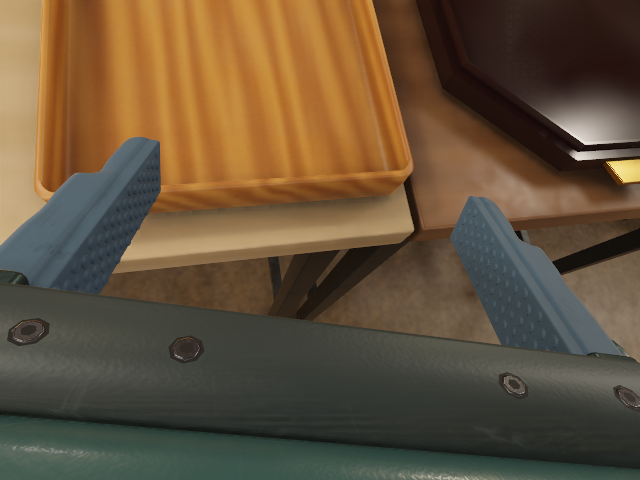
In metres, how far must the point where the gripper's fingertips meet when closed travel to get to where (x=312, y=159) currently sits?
0.148

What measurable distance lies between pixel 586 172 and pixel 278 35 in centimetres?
27.6

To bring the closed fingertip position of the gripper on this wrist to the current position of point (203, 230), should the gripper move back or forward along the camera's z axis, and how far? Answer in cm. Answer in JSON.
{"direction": "forward", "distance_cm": 11.7}

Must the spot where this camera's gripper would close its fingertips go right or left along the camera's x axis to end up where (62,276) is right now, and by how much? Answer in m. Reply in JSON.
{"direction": "left", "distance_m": 0.051}

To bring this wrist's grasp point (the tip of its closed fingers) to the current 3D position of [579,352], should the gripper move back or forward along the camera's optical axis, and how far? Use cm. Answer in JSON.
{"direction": "back", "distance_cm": 5.7}

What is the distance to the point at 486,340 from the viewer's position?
113.6cm

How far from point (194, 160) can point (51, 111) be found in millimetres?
85

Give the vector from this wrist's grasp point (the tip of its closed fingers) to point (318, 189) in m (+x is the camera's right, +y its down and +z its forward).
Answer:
(0.000, -0.015, 0.115)

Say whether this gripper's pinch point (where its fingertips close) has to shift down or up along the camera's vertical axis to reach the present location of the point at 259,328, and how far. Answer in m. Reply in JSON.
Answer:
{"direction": "down", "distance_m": 0.031}

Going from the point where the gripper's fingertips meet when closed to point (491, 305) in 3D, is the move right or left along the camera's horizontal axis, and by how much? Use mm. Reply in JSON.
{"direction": "right", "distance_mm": 54}

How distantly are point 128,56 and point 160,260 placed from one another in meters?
0.150

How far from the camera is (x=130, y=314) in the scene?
6.1 centimetres

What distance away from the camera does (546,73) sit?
355 mm

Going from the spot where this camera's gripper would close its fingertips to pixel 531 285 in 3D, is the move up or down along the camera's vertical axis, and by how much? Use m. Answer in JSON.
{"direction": "down", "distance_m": 0.030}

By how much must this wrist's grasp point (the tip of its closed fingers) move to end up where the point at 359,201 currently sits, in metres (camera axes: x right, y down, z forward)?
(0.029, -0.010, 0.145)

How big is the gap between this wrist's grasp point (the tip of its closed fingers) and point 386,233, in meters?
0.150

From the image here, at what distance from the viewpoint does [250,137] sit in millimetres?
291

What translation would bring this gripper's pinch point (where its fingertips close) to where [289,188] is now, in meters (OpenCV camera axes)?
(-0.018, -0.015, 0.107)

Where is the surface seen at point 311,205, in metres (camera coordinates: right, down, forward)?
(-0.006, -0.024, 0.288)

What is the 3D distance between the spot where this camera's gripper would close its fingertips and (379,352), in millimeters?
94
